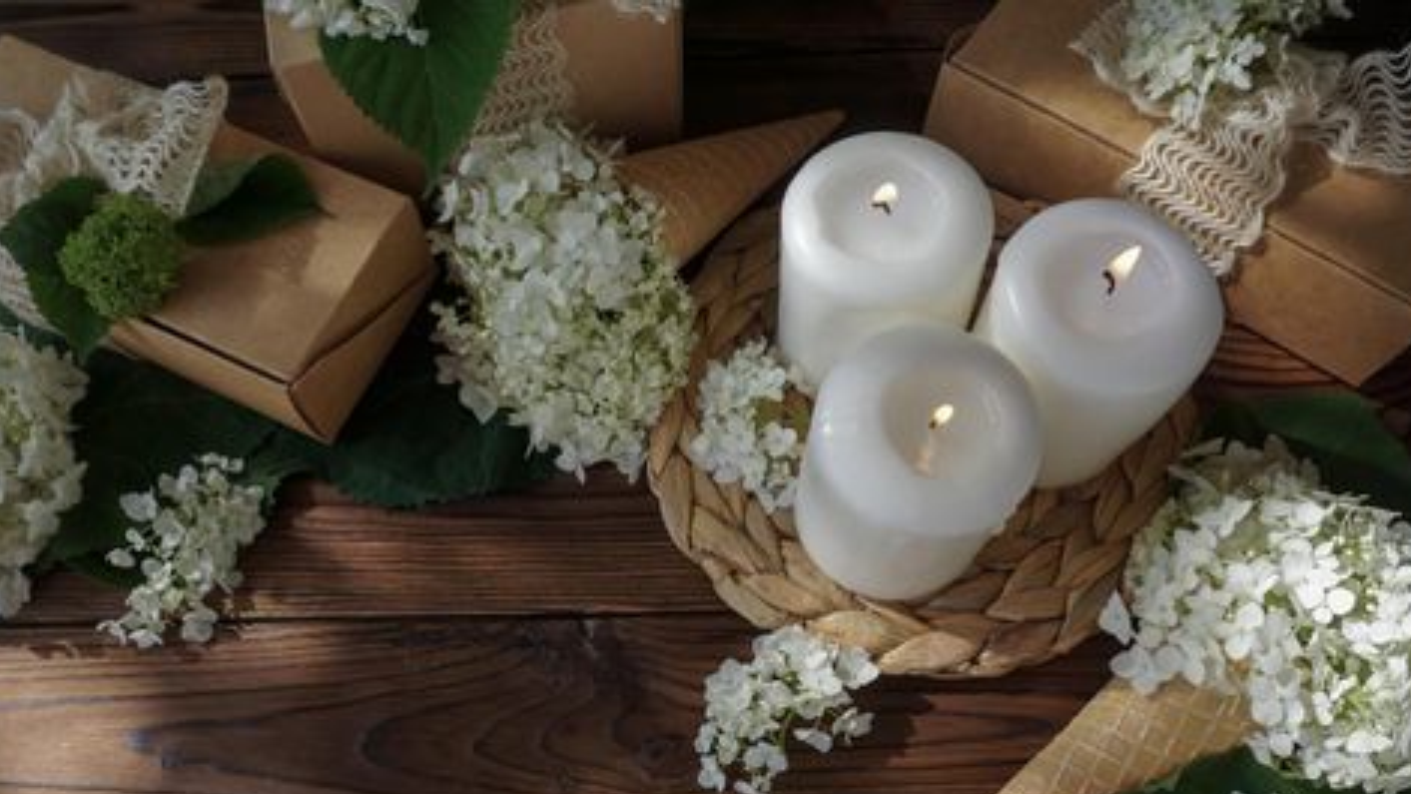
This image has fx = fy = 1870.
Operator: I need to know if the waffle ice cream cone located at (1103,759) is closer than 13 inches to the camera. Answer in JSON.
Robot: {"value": false}
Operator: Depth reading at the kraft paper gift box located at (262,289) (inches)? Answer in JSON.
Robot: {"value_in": 26.6}
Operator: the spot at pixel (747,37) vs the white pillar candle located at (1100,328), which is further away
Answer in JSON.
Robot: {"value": "spot at pixel (747,37)"}
